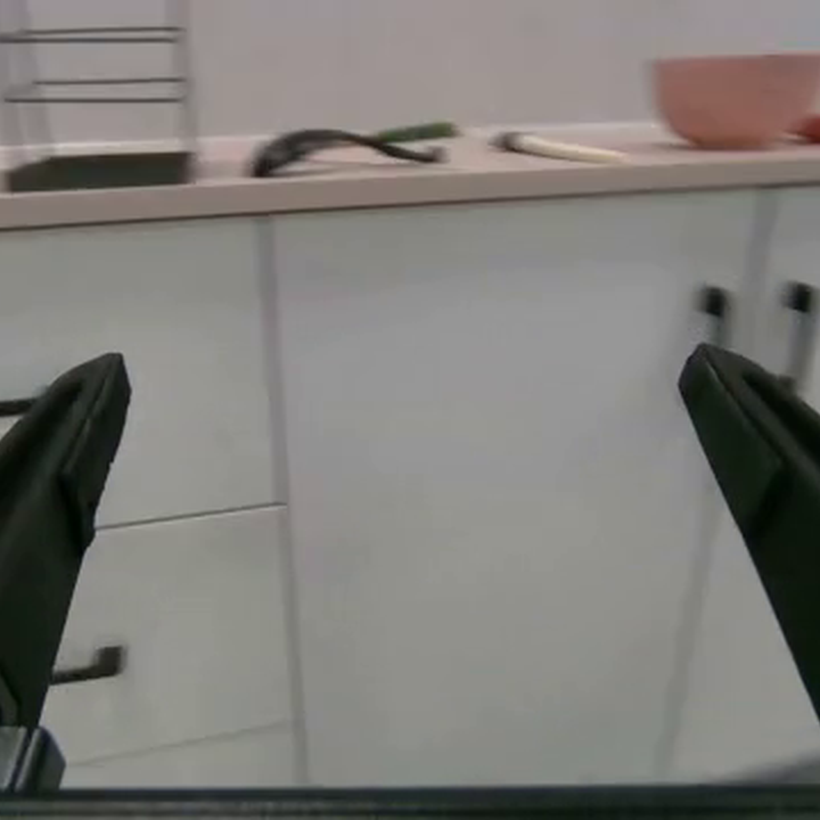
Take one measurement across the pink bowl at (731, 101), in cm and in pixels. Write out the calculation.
True size ≈ 13.5 cm
Edges: (656, 105), (819, 98)
Apparent size = sqrt((819 - 656)^2 + (105 - 98)^2) = 163 px
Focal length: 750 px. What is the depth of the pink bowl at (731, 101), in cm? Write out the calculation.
Depth = focal length * true size / apparent size = 750 * 13.5 / 163 = 62.1 cm
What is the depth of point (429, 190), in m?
0.518
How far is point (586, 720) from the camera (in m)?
0.757
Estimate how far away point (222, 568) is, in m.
0.593
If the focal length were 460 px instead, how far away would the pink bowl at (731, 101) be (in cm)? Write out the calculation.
Depth = focal length * true size / apparent size = 460 * 13.5 / 163 = 38.1 cm
